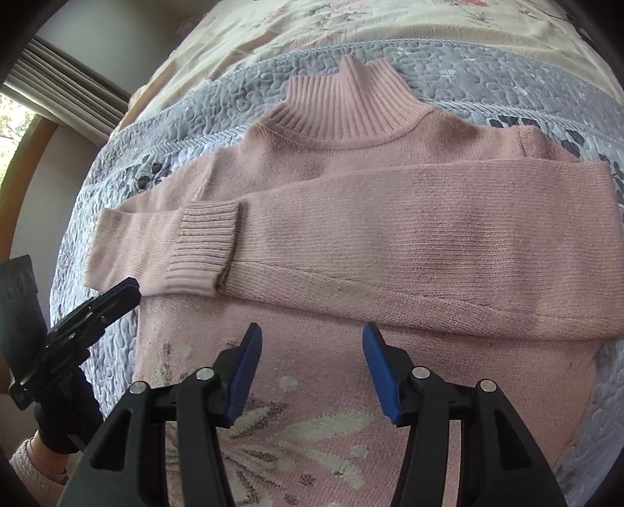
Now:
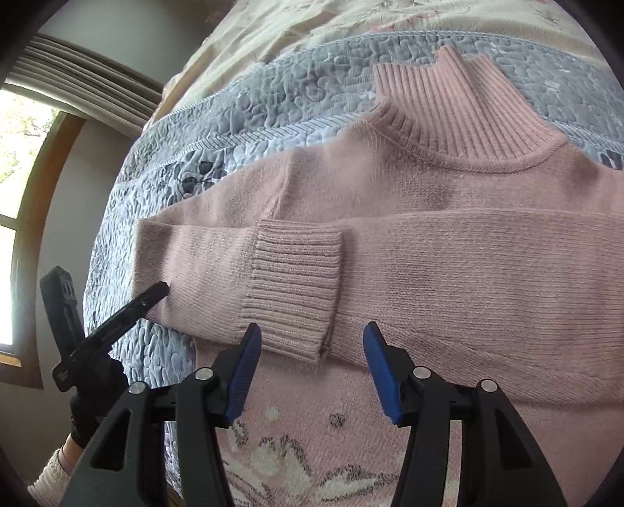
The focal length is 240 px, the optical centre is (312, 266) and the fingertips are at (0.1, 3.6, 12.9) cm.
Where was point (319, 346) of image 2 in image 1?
[215, 282]
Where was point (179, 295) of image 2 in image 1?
[128, 265]
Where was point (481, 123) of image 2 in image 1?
[358, 112]
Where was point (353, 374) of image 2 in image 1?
[243, 307]
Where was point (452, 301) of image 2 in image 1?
[314, 242]
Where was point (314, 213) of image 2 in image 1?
[226, 194]
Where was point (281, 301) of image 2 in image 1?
[194, 254]
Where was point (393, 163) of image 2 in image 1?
[279, 151]
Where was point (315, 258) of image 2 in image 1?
[219, 222]
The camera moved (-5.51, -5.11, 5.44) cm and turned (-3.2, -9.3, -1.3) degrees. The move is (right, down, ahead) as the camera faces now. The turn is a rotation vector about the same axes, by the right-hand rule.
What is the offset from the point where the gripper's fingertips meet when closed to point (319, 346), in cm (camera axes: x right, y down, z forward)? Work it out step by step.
Same point in image 1: (215, 282)
Lens distortion: small
With the camera's turn undone = (215, 282) rotated by (3.2, 9.3, 1.3) degrees = (258, 266)
Parallax in y = 266 - 346 = -80 px
Pixels from centre = 266 - 266 = 0 px
Depth = (focal length * move down - pixels from centre * move ahead) / parallax = (240 * (-5.11) - 0 * 5.44) / (-80) = (-1226.4 - 0) / (-80) = -1226.4 / (-80) = 15.3 cm
Right of the camera ~ 0.5 cm
Down from the camera ~ 5.3 cm
From the fingertips = (right, down, depth) - fingertips = (0.5, 5.3, 15.3) - (0.1, 3.6, 12.9) = (0.4, 1.7, 2.4) cm
If I closed now, would that point be between the fingertips? no
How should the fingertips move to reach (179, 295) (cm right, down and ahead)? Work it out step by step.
Same point in image 1: (128, 265)
Lens distortion: too large to triangulate
Estimated depth ~ 24.0 cm
Right of the camera ~ -15.0 cm
Down from the camera ~ 3.3 cm
From the fingertips = (right, down, depth) - fingertips = (-15.0, 3.3, 24.0) - (0.1, 3.6, 12.9) = (-15.1, -0.3, 11.1) cm
If I closed now, would that point be between the fingertips? no
